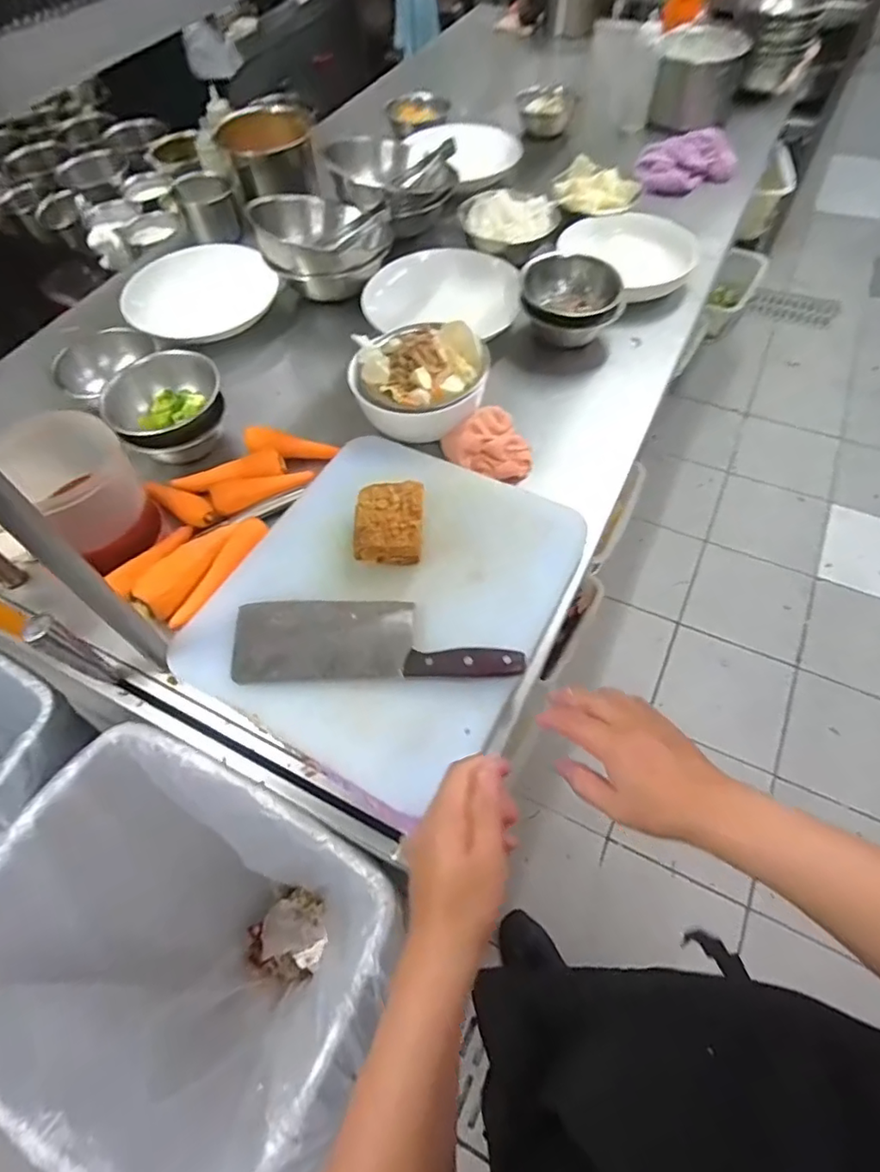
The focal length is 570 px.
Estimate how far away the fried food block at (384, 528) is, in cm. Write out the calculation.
Endpoints: (388, 482), (388, 565)
True size ≈ 9.5 cm
Apparent size = 565 - 482 = 83 px
Depth = focal length × true size / apparent size = 570 × 9.5 / 83 = 65.2 cm
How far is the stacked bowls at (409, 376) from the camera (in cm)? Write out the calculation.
Endpoints: (347, 381), (487, 381)
True size ≈ 19.3 cm
Apparent size = 487 - 347 = 140 px
Depth = focal length × true size / apparent size = 570 × 19.3 / 140 = 78.6 cm
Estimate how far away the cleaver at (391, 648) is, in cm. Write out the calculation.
Endpoints: (232, 654), (524, 654)
True size ≈ 30.3 cm
Apparent size = 524 - 232 = 292 px
Depth = focal length × true size / apparent size = 570 × 30.3 / 292 = 59.1 cm
